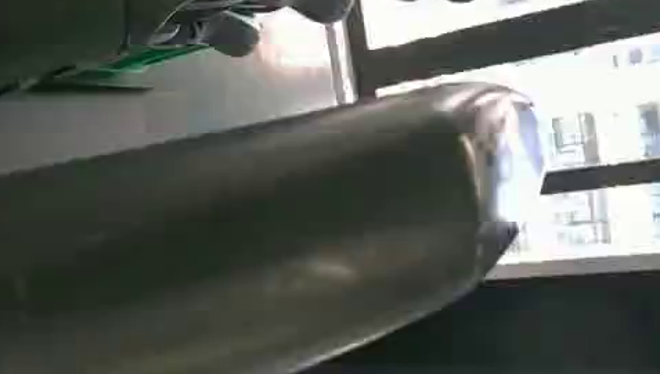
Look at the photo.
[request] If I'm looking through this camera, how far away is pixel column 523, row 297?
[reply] The camera is separated from pixel column 523, row 297 by 10.5 inches.
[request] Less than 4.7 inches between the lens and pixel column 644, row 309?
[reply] no
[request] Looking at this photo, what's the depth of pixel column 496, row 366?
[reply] The distance from the camera to pixel column 496, row 366 is 10.7 inches.
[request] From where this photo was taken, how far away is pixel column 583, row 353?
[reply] The z-distance from the camera to pixel column 583, row 353 is 10.1 inches.
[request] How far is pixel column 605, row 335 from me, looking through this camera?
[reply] The distance from the camera to pixel column 605, row 335 is 9.9 inches.
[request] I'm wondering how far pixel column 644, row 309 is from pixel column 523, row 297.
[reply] Going straight from pixel column 523, row 297 to pixel column 644, row 309 covers 1.9 inches.
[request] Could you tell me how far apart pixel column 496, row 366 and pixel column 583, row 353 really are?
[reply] The segment joining pixel column 496, row 366 and pixel column 583, row 353 has a length of 1.5 inches.
